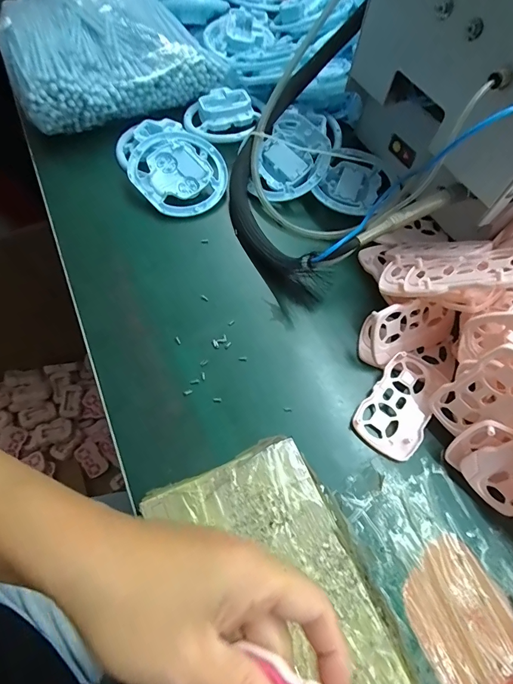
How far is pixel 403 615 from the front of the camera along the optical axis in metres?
0.257

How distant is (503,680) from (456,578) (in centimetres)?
6.1

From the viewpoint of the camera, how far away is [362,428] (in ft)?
1.024

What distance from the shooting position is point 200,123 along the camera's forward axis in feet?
1.532

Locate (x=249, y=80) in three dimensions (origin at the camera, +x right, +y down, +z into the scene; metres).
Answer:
(-0.009, -0.335, 0.480)

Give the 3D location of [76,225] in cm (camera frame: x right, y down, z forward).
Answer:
(-19.6, -12.7, 40.8)

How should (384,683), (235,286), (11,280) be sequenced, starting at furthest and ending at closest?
1. (11,280)
2. (235,286)
3. (384,683)

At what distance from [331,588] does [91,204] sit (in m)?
0.424

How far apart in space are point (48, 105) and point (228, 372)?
0.359 meters

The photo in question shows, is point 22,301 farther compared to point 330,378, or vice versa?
point 22,301

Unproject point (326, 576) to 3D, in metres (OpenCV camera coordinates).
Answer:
(0.046, 0.153, 0.244)

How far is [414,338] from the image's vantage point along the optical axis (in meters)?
0.340

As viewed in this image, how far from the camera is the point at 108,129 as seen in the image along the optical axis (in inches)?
18.22

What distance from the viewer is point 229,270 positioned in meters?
0.373

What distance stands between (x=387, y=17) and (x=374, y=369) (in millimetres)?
314

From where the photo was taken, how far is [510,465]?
0.271 m

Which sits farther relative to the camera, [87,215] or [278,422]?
[87,215]

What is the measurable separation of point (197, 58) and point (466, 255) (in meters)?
0.399

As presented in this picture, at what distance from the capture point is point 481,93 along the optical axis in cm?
26.3

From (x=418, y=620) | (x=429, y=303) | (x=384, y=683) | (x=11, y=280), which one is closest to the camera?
(x=384, y=683)

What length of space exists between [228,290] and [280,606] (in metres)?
0.263

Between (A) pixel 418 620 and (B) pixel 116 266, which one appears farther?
(B) pixel 116 266

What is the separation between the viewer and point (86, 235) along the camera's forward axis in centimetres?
40.6
